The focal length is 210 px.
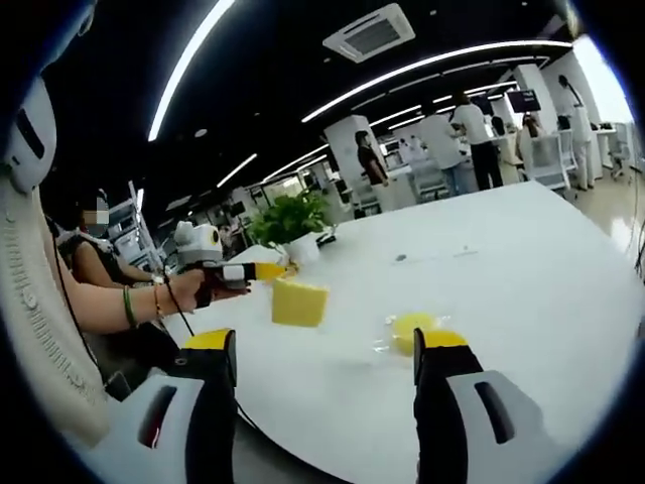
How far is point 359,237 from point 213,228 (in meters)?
0.781

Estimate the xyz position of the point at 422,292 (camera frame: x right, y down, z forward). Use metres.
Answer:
(0.233, 0.127, 0.450)

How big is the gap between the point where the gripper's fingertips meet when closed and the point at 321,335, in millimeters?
378

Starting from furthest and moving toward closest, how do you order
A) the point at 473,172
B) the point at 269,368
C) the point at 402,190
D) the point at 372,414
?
the point at 402,190, the point at 473,172, the point at 269,368, the point at 372,414

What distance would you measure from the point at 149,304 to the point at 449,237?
0.812 meters

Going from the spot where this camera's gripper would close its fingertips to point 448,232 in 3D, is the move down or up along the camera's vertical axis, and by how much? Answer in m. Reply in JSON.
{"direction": "up", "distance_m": 0.078}

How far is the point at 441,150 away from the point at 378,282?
2493 mm

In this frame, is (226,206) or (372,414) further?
(226,206)

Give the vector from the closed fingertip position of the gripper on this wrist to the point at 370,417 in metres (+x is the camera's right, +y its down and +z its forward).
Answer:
(0.057, 0.207, 0.096)

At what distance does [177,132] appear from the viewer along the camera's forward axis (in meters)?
2.468

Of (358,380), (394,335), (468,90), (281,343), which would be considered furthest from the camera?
(468,90)

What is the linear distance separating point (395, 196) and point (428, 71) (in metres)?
3.609

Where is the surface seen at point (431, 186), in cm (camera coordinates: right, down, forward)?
(170.0, -83.0, 296.4)

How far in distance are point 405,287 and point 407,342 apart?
206 millimetres

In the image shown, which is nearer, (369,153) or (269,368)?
(269,368)

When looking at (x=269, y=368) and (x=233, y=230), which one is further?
(x=233, y=230)

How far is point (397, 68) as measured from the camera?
283.3cm

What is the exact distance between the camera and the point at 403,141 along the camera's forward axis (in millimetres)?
5311

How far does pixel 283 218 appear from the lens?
0.876 m

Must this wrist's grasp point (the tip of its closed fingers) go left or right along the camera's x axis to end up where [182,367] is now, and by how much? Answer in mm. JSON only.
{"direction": "left", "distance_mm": 69}

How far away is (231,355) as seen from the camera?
3.34 inches

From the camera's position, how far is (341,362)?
36.1cm

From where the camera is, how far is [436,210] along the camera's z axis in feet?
3.030

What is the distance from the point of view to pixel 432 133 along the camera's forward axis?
2217 millimetres

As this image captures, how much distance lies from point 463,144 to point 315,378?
9.649ft

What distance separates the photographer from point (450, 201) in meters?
0.951

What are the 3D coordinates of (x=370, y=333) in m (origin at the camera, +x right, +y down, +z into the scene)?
(0.098, 0.198, 0.407)
